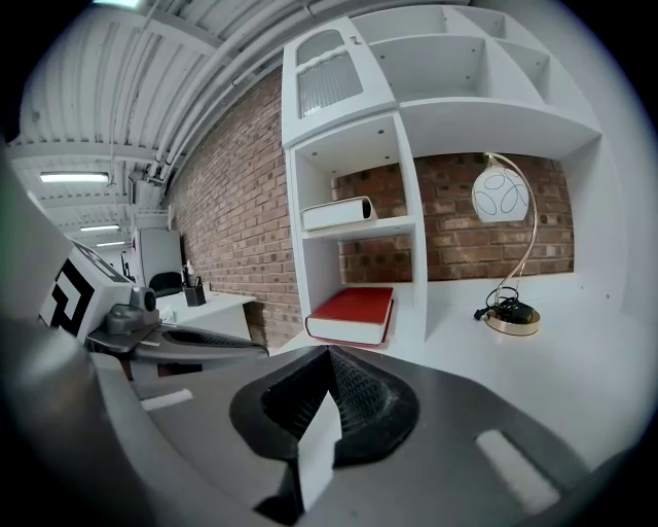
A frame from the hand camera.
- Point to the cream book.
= (339, 213)
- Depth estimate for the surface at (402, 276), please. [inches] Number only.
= 22.0
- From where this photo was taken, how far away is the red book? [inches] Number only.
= 13.4
